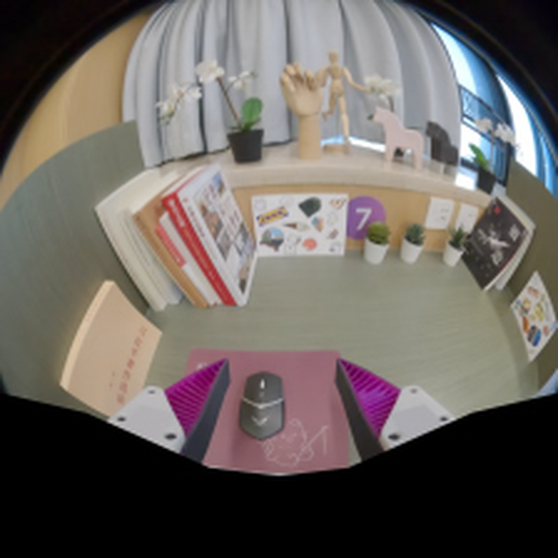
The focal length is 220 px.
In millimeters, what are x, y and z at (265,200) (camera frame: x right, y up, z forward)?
(-31, 171, 458)

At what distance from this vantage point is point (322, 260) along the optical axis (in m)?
0.51

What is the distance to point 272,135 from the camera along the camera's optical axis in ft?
1.96

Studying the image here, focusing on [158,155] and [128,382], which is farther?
[158,155]

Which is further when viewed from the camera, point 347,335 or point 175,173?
point 175,173

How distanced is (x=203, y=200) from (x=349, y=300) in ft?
1.07

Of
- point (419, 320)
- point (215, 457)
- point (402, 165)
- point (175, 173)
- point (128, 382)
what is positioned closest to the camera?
point (215, 457)

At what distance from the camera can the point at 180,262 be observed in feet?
1.16

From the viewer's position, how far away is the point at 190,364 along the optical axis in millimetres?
335

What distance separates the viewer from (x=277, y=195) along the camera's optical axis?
1.479 ft

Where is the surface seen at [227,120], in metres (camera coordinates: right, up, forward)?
(-0.178, 0.545, 0.592)

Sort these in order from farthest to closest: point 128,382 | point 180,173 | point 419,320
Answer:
point 180,173
point 419,320
point 128,382

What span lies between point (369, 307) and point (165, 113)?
1.962ft

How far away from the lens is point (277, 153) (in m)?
0.52

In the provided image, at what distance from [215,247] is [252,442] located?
30.5cm

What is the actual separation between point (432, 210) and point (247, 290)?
491mm

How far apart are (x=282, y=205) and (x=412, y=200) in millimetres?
314

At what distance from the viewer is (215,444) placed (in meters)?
0.23

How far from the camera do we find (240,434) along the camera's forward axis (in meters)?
0.25

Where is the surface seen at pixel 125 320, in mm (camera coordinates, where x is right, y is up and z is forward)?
(-268, -73, 305)

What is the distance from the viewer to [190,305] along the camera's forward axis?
440mm

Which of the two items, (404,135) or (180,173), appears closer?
(404,135)

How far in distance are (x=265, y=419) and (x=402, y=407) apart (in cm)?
22.1
